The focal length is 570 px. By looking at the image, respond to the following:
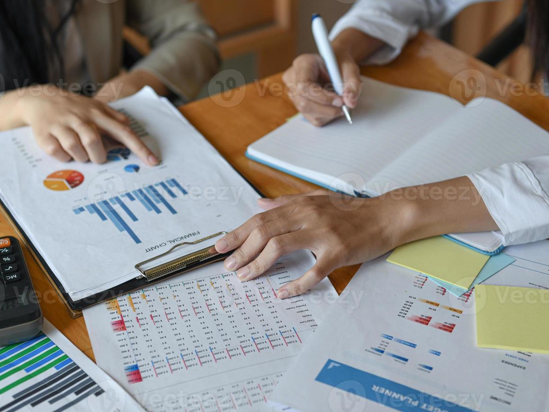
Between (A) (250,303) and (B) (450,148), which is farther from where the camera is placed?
(B) (450,148)

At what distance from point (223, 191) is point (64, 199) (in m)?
0.21

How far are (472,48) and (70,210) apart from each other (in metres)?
2.56

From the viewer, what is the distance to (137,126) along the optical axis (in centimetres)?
92

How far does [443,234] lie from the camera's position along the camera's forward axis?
721mm

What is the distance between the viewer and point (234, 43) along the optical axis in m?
2.55

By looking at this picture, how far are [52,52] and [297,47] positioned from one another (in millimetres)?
1734

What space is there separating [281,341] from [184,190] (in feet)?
0.96

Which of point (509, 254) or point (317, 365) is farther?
point (509, 254)

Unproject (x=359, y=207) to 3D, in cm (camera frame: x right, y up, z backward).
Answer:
(11, 0, -72)

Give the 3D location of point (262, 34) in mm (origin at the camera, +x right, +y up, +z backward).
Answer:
(-53, 787, -2633)

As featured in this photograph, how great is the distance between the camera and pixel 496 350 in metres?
0.58

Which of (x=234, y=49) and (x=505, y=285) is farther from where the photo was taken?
(x=234, y=49)

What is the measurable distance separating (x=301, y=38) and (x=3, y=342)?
2502 mm

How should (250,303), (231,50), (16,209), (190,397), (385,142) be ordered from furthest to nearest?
(231,50) → (385,142) → (16,209) → (250,303) → (190,397)

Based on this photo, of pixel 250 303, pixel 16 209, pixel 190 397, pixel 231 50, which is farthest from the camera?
pixel 231 50

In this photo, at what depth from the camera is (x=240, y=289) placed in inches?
25.5

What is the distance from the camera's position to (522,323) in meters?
0.60

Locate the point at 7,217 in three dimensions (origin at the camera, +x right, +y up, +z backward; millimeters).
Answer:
(-347, -15, -738)

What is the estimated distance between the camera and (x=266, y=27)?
268 cm

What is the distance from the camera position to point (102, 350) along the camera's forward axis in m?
0.57

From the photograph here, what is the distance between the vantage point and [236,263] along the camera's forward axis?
0.66 meters

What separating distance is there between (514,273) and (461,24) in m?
2.40
